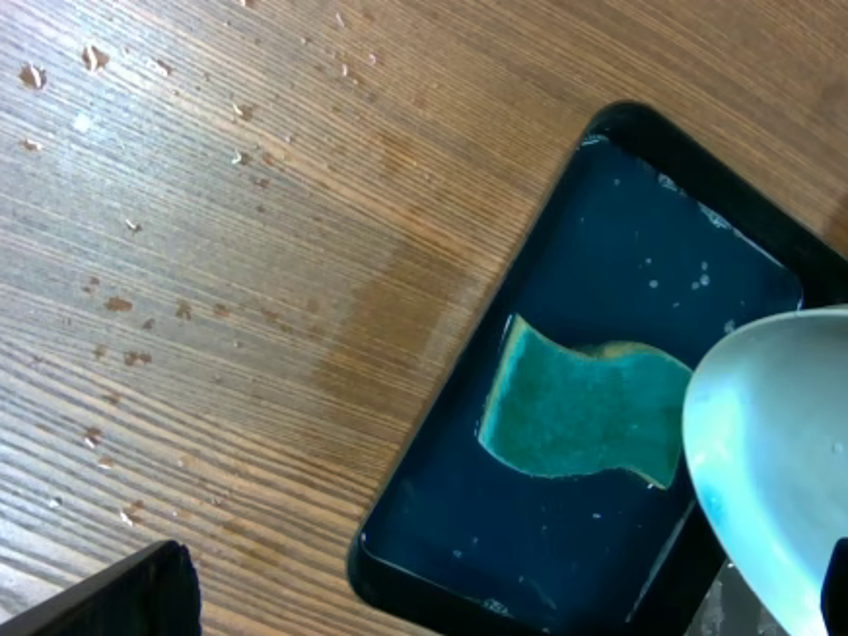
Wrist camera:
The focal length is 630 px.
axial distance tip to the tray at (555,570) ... 19.5 cm
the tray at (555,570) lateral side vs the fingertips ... right
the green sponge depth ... 31.4 cm
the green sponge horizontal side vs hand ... right
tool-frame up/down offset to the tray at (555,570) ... 19.5 cm down
